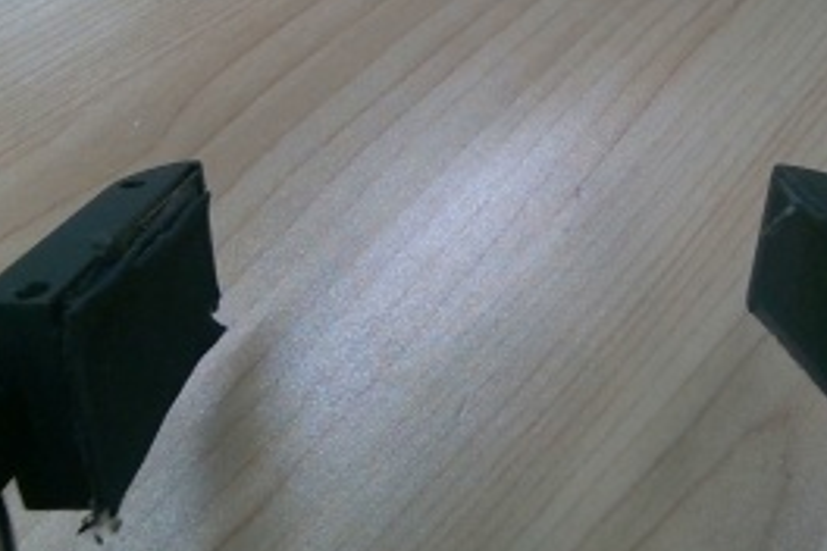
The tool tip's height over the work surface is 2.1 cm.
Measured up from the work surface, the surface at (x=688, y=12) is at 0.0 cm.
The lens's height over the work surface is 11.9 cm.
